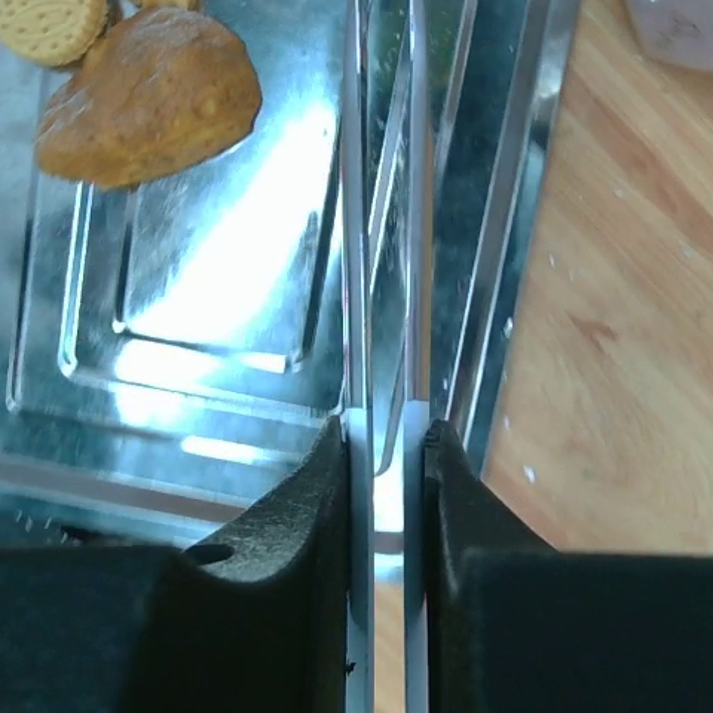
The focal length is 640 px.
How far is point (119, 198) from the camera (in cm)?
27.7
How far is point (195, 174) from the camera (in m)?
0.275
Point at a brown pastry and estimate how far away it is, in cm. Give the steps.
Position in the image: (159, 100)
Opposite edges: (35, 141), (248, 56)
Span in the image = √((248 − 35)² + (141 − 56)²) = 229 px
Actual span ≈ 9.5 cm
Distance = focal length × actual span ÷ span in the image = 640 × 9.5 ÷ 229 = 26.6 cm
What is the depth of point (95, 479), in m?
0.292
